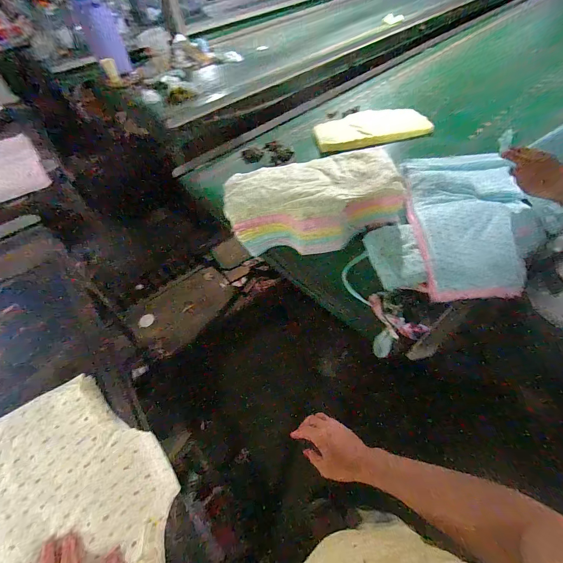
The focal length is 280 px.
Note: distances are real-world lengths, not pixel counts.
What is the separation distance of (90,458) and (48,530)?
4.08 inches

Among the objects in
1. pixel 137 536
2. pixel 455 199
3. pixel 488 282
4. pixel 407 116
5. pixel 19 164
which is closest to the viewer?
pixel 137 536

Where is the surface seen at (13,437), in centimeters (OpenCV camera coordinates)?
(-52.8, 30.9, 55.2)

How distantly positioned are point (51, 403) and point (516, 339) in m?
0.988

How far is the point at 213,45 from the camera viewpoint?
2.125 meters

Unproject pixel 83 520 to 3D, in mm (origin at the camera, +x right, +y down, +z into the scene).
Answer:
(-330, 399, 466)

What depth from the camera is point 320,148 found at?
1.309 meters

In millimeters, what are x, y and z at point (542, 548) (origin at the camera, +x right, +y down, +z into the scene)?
(289, 295, 309)

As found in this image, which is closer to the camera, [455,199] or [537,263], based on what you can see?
[537,263]

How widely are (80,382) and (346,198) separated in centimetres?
79.6

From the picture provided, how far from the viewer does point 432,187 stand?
3.323 ft

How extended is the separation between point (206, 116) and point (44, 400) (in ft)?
5.476

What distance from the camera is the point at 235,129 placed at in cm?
181.4

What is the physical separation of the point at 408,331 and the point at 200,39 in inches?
103.12

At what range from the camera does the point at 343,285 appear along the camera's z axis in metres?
0.848

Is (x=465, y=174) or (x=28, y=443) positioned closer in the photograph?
(x=28, y=443)

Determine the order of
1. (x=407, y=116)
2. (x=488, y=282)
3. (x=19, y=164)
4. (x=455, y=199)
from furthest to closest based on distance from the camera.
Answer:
(x=407, y=116), (x=19, y=164), (x=455, y=199), (x=488, y=282)

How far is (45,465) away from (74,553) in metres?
0.164

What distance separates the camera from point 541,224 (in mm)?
810

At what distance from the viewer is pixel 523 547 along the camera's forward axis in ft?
1.052

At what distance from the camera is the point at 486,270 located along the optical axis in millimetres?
729

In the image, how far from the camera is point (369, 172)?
0.861m

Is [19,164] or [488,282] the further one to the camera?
[19,164]
